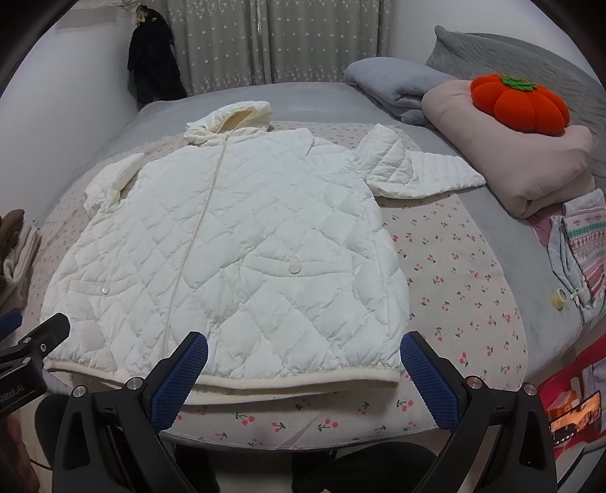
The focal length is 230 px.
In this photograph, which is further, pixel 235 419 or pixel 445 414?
pixel 235 419

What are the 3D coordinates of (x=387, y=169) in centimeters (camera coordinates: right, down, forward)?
(14.9, -17.3, 38.0)

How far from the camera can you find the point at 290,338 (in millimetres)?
190

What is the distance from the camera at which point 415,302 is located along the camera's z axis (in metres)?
0.255

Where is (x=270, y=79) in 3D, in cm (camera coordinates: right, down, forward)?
(-34.7, -190.5, 183.2)

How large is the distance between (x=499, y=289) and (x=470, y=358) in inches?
5.04

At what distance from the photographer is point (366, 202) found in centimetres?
29.4

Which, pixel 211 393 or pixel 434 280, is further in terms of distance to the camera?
pixel 434 280

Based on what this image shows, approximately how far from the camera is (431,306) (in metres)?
0.251

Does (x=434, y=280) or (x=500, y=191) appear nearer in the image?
(x=434, y=280)

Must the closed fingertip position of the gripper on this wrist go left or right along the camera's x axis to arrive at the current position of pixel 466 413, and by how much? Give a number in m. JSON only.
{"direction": "right", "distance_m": 0.050}

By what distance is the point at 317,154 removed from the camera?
1.375ft

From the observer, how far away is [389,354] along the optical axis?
152 millimetres

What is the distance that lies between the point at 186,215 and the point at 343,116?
678 millimetres

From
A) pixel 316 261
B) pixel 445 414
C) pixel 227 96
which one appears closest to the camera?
pixel 445 414

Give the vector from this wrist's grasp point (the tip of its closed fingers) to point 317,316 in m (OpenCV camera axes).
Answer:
(0.010, 0.006, 0.067)

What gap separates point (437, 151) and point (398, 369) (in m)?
0.651

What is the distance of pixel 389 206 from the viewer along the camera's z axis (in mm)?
364

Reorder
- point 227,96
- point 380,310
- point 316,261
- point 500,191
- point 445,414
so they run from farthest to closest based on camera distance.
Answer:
1. point 227,96
2. point 500,191
3. point 316,261
4. point 380,310
5. point 445,414

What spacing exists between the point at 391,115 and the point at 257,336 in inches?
37.92

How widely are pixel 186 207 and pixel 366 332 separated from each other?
311mm

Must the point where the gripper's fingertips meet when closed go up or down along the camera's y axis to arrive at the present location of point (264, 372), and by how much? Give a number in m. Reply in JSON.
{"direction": "down", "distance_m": 0.050}

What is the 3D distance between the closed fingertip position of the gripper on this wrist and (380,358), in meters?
0.064

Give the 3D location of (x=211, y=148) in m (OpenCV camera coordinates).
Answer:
(-0.213, -0.267, 0.458)

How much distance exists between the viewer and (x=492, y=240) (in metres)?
0.310

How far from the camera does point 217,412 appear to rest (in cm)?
18.2

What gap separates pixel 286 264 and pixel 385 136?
1.148 feet
